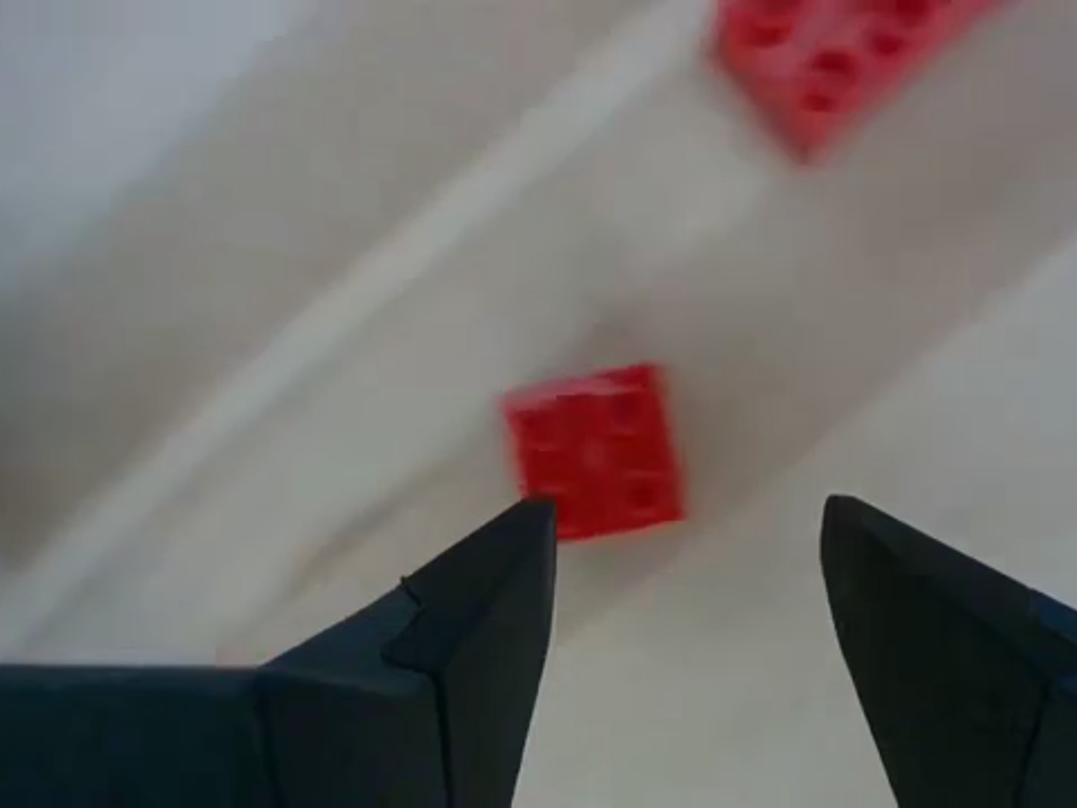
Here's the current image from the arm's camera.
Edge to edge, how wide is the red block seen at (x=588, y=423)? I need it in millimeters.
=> 30
